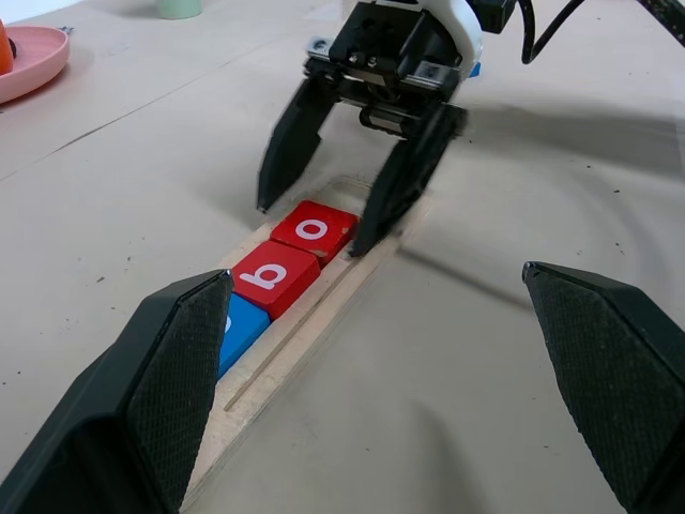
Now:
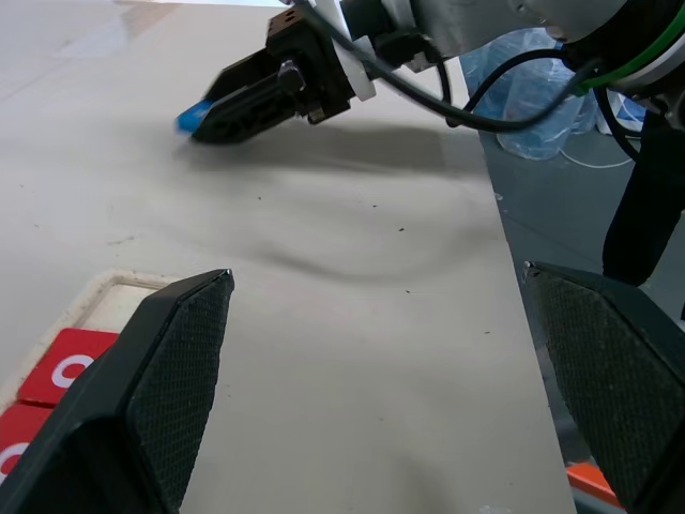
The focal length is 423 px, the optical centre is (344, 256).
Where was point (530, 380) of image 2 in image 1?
out of view
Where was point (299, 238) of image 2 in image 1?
[506, 176]
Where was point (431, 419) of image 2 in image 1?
hidden
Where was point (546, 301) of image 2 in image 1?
on the gripper
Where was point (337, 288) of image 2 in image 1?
[540, 222]
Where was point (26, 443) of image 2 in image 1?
[276, 265]
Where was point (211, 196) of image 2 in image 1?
hidden
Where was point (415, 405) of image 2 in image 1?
hidden
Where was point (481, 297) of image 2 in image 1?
out of view
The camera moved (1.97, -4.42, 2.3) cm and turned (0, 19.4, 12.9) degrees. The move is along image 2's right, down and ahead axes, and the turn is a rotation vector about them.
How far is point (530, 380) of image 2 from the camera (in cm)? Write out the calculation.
In image 1: out of view, so can't triangulate
Depth by eye ~ 16.6 cm
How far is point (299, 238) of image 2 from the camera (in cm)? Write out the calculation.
In image 1: (506, 176)
Lens distortion: small
Corrected for the turn = (506, 176) rotated by (0, -19.4, -12.9) degrees = (336, 164)
Disparity in y = 164 - 238 = -74 px
Pixels from centre = 164 - 256 = -92 px
Depth = (focal length * move down - pixels from centre * move ahead) / disparity = (423 * (-4.42) - (-92) * 2.3) / (-74) = (-1869.66 - (-211.6)) / (-74) = -1658.06 / (-74) = 22.4 cm
